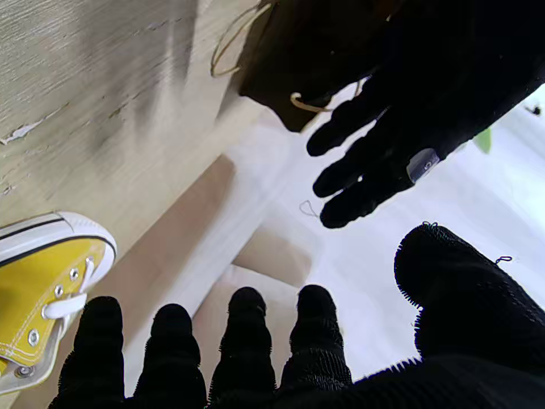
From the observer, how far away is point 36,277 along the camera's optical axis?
7.28 inches

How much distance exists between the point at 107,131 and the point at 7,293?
0.387ft

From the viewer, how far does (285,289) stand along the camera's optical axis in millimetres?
505

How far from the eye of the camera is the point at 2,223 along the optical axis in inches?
6.96

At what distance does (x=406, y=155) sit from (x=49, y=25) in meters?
0.21

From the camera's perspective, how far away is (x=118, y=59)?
0.575 feet

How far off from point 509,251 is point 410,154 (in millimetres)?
595

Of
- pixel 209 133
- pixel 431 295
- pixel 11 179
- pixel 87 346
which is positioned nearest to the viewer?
pixel 431 295

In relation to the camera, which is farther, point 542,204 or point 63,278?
point 542,204

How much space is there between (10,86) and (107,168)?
0.397ft

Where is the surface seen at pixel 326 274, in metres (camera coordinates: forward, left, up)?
(0.528, -0.090, -0.116)

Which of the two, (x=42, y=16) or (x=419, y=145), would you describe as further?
(x=419, y=145)

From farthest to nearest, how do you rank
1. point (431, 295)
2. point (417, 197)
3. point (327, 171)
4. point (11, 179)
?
point (417, 197) > point (327, 171) > point (11, 179) > point (431, 295)

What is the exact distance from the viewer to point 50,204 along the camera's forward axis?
20.9cm

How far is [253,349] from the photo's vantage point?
0.381 feet

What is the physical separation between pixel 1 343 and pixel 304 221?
1.486 ft

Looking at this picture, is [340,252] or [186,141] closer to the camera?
[186,141]

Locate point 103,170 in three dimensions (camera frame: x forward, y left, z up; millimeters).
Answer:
(239, 136, 28)

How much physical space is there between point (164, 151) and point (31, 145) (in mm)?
169

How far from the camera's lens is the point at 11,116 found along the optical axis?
136 millimetres

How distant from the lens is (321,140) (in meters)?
0.28

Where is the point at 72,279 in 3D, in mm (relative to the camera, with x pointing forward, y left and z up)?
(216, 146, -55)

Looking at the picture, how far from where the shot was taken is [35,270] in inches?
7.30
